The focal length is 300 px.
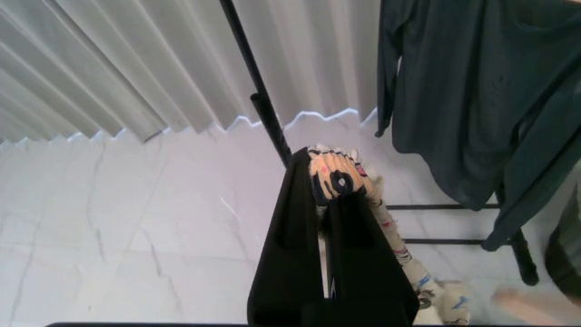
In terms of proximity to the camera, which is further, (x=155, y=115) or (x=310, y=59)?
(x=155, y=115)

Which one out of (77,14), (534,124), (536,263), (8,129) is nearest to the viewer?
(534,124)

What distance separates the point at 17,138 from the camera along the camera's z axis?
6.970 ft

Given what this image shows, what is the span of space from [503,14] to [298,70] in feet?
3.295

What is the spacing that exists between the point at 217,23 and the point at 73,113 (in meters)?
1.249

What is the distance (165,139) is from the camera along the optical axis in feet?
5.876

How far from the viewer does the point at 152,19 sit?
1.179m

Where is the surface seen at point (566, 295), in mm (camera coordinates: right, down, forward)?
(861, 403, 909)

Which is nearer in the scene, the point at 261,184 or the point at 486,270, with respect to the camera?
the point at 486,270

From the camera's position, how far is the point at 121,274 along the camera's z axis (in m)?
1.347

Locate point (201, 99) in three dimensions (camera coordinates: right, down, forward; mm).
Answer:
(-464, -350, 1536)

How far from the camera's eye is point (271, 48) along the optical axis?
1.288 m

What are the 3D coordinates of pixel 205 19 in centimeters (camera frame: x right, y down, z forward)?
(-34.4, -60.0, 119.0)

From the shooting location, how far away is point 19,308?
1.382 m

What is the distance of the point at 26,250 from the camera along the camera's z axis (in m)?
1.575

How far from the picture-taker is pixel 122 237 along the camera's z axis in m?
1.469

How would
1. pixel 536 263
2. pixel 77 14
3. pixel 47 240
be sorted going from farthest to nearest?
pixel 47 240 → pixel 77 14 → pixel 536 263

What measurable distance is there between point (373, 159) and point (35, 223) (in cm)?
191.9

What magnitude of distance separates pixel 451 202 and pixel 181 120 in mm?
1464

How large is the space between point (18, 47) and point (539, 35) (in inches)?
78.11

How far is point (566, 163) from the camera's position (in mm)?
506

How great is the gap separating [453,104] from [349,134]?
845 mm

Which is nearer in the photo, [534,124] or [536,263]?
[534,124]
